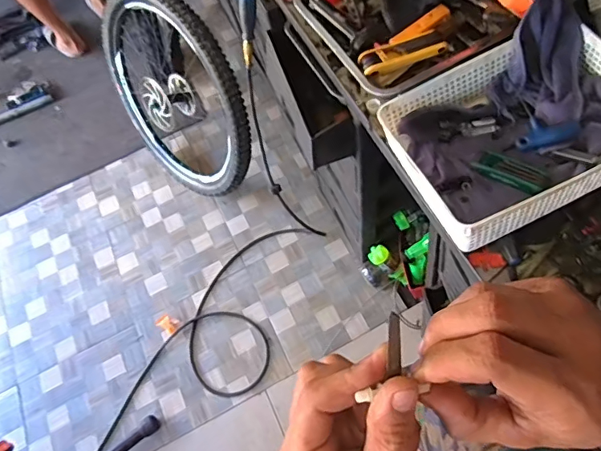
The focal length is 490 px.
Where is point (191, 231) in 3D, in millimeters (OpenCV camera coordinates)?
(-371, 21, 1770)

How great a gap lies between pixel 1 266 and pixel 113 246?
0.395 m

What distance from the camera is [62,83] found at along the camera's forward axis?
216.9cm

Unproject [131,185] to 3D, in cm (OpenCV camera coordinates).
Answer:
(-62.1, -15.0, 192.2)

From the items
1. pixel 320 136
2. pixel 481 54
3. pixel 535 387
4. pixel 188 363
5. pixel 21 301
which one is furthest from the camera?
pixel 21 301

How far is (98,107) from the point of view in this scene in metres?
2.067

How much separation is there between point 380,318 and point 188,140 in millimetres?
933

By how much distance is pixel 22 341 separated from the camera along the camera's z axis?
5.611 feet

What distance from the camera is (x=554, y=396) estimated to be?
20.6 cm

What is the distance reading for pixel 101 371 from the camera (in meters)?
1.603

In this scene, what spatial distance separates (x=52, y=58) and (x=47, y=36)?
0.115 metres

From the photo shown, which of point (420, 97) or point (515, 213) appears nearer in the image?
point (515, 213)

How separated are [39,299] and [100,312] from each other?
0.234m

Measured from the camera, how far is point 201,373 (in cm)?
152.8

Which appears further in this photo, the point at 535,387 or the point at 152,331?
the point at 152,331

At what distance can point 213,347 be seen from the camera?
5.122ft

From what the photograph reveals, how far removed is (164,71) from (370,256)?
944mm

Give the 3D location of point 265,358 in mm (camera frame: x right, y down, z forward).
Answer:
(-96, 405, 1515)

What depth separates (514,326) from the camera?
0.215m

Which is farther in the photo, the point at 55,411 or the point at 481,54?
the point at 55,411

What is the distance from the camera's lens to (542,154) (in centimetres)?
66.1

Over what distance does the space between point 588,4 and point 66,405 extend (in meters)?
1.700

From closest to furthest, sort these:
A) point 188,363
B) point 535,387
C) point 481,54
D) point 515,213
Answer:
point 535,387 → point 515,213 → point 481,54 → point 188,363
